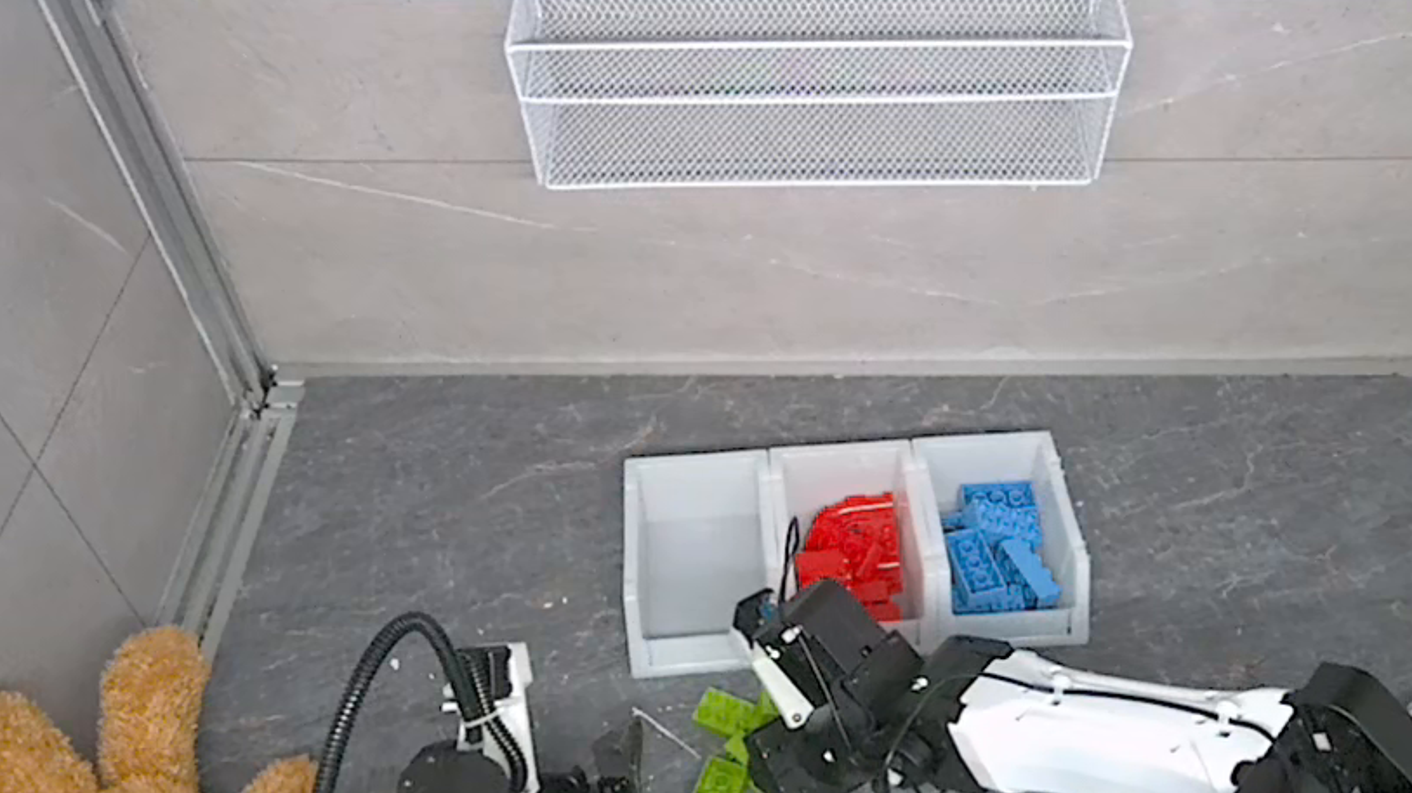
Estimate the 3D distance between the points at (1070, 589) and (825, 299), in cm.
37.8
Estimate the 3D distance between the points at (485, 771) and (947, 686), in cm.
25.0
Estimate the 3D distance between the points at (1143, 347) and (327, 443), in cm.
79.3
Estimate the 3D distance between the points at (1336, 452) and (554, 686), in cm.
74.0
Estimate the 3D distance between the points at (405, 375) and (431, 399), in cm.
4.8
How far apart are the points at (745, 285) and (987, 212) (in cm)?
23.5
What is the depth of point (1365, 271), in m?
1.182
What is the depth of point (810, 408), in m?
1.206
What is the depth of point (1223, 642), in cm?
105.0
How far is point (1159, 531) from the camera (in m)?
1.116
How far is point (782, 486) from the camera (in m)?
1.047
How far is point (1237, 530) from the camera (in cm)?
111.7
